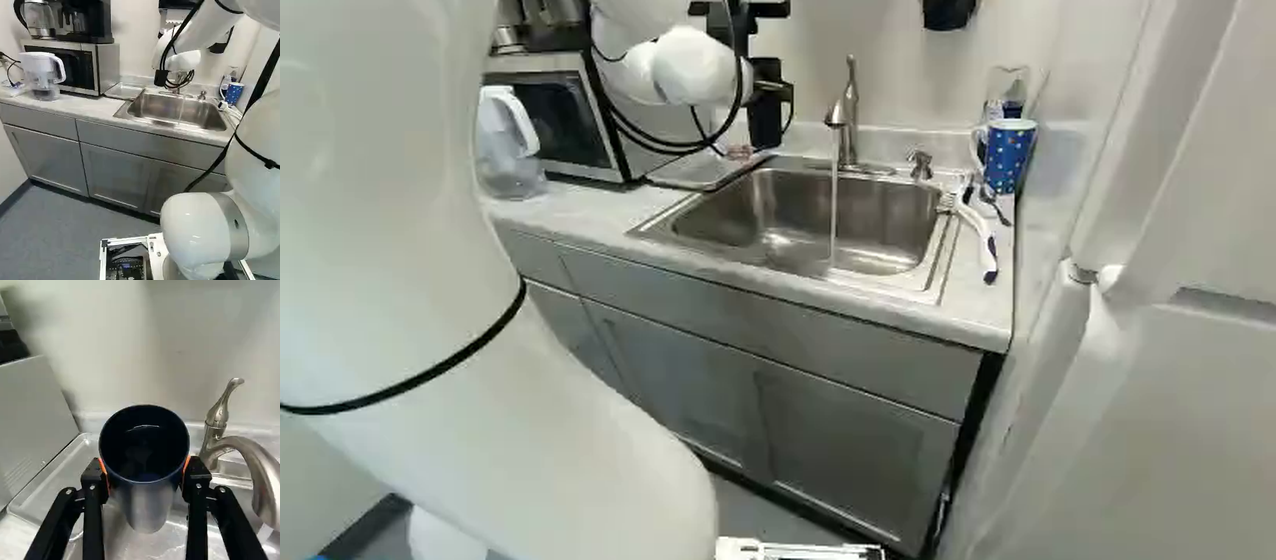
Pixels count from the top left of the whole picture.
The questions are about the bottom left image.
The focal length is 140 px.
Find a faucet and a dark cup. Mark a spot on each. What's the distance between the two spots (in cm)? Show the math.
Faucet: pixel (261, 478), depth ≈ 17.4 cm
Dark cup: pixel (148, 505), depth ≈ 11.2 cm
Offset across the image ≈ 14.4 cm
Depth offset = 17.4 - 11.2 = 6.2 cm
Straight-line distance = sqrt(offset across the image^2 + depth offset^2) = sqrt(14.4^2 + 6.2^2) = 15.7 cm
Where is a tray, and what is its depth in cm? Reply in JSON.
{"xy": [57, 481], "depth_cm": 42.6}
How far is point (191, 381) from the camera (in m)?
0.399
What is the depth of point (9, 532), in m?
0.312
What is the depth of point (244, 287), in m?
0.268
